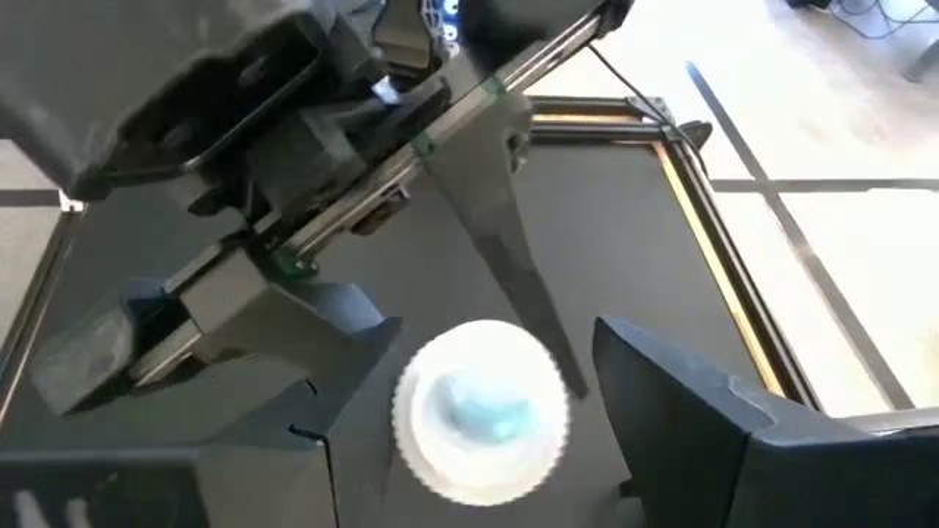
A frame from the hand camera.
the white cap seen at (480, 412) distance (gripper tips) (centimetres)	2.5
